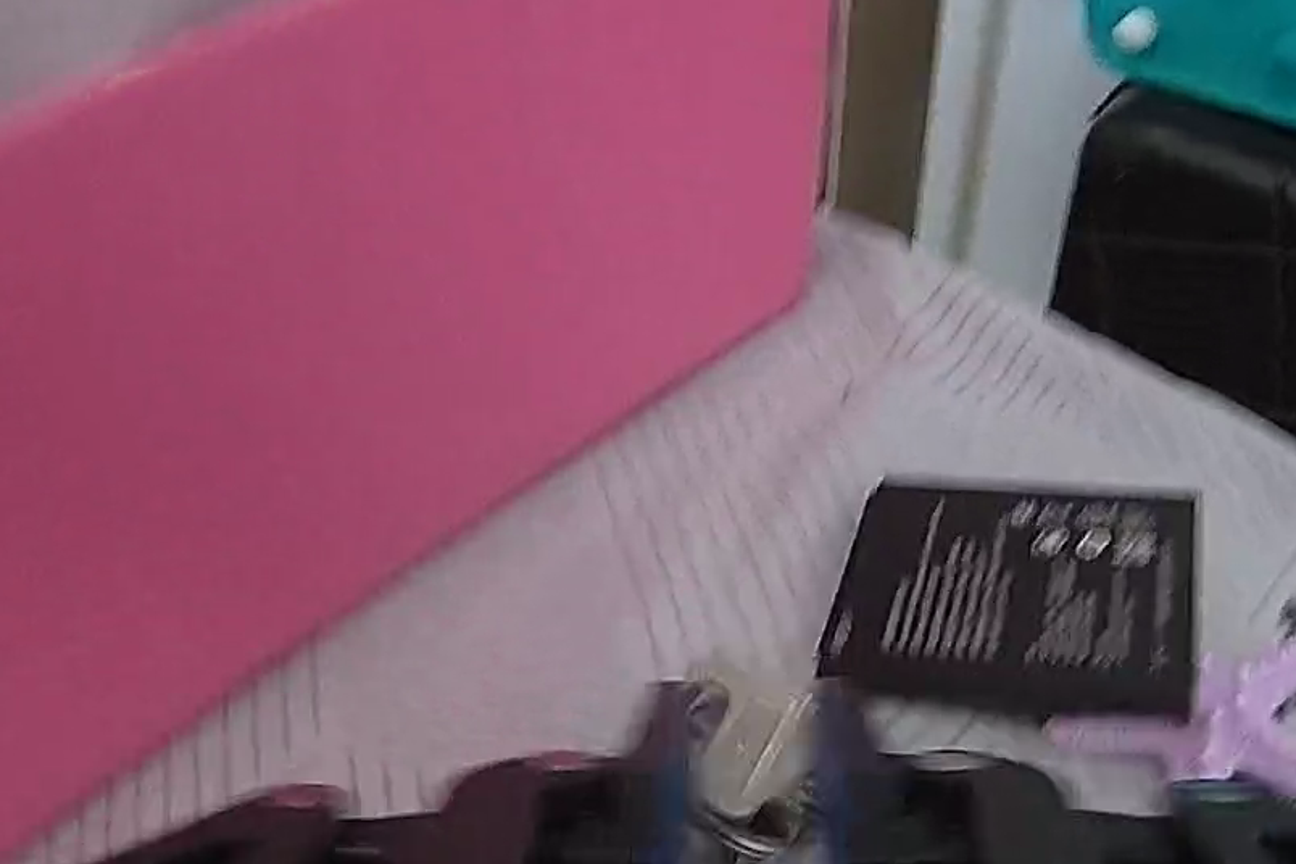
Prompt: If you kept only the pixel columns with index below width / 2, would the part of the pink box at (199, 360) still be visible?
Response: yes

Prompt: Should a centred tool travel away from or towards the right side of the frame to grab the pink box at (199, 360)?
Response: away from

